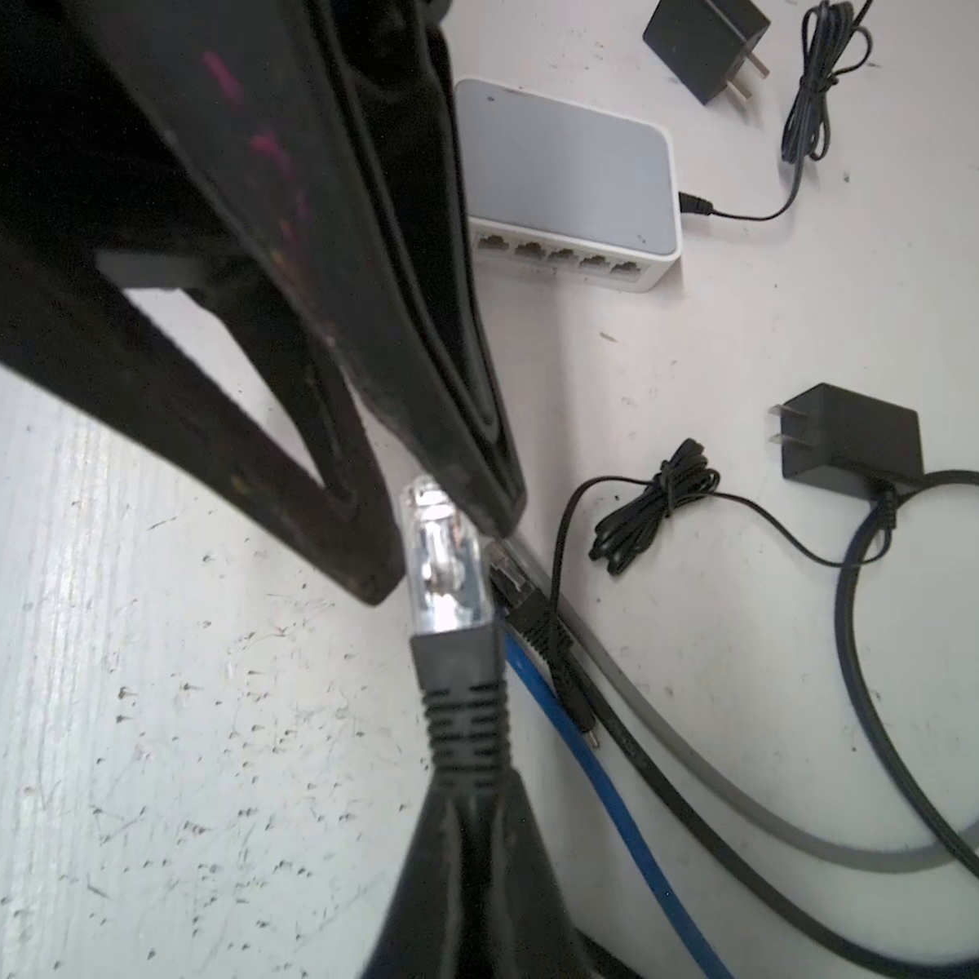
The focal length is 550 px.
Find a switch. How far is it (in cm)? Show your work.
Position in the image: (570, 161)
Edges: (542, 266), (585, 106)
Apparent span = sqrt((585 - 542)^2 + (266 - 106)^2) = 166 px
Real span ≈ 7.1 cm
Distance = focal length * real span / apparent span = 550 * 7.1 / 166 = 23.5 cm
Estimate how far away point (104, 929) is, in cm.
15.0
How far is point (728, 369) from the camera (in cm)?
25.3
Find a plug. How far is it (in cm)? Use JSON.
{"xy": [448, 577], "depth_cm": 8.4}
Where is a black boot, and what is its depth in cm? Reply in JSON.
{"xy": [464, 711], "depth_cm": 8.0}
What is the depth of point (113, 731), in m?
0.161
